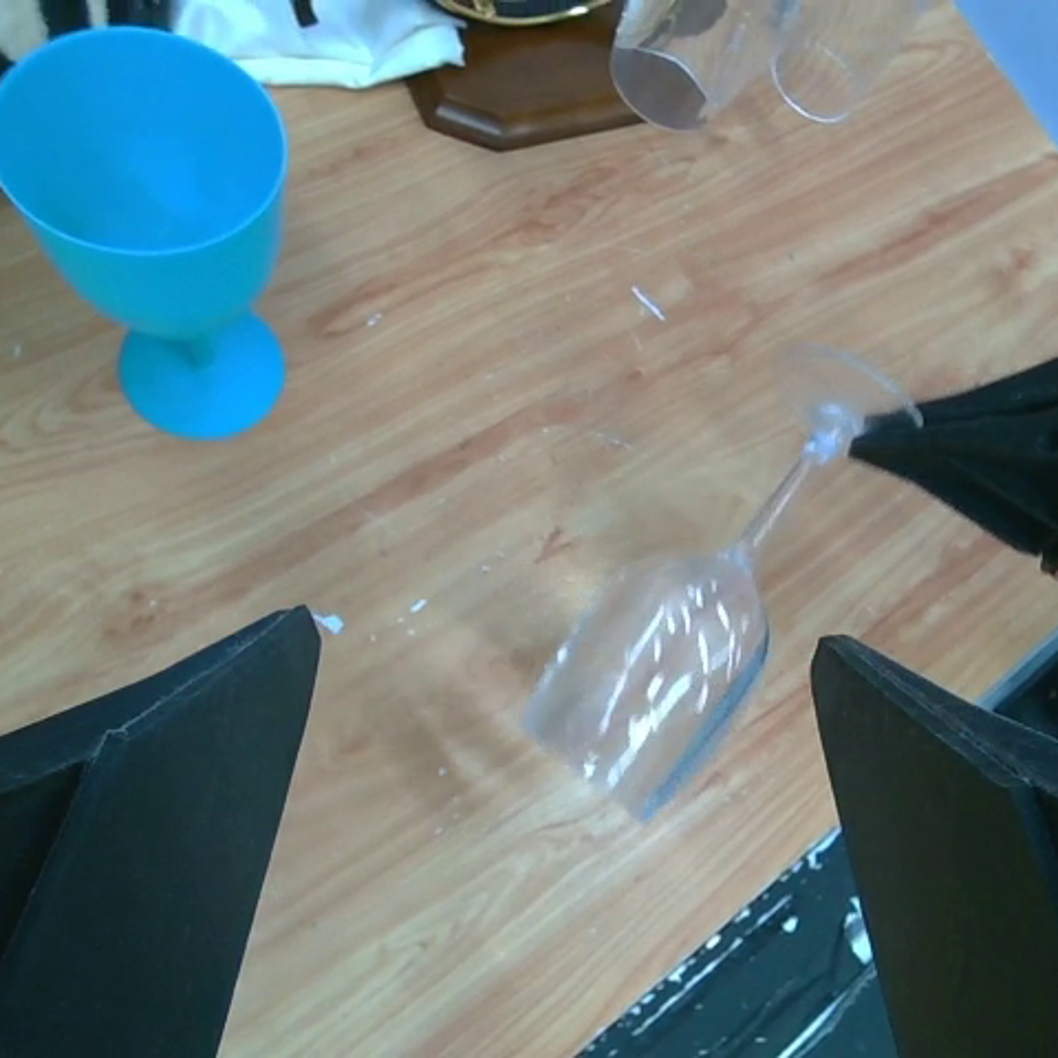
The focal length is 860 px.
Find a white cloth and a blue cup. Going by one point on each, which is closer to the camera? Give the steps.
White cloth: at (364, 42), depth ≈ 46.8 cm
Blue cup: at (135, 144), depth ≈ 30.4 cm
Depths: 30.4 < 46.8
Closer: blue cup
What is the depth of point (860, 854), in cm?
12.4
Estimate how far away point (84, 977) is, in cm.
8.1
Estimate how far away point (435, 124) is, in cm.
48.1
